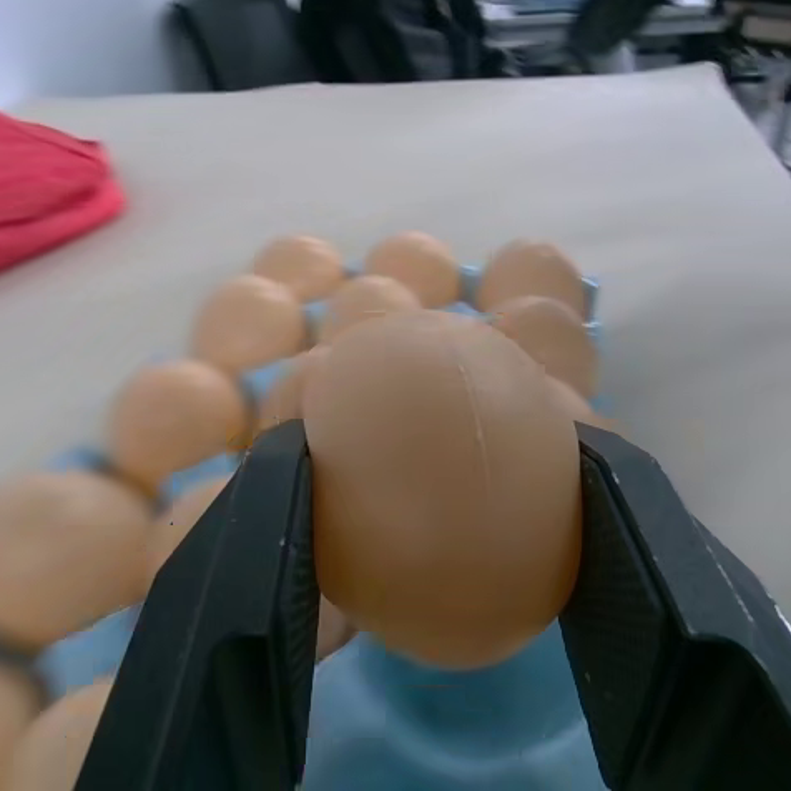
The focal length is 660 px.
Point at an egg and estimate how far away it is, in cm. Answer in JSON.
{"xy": [446, 496], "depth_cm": 7.5}
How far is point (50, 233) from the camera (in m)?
0.370
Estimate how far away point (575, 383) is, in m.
0.179
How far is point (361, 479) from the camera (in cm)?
7.8
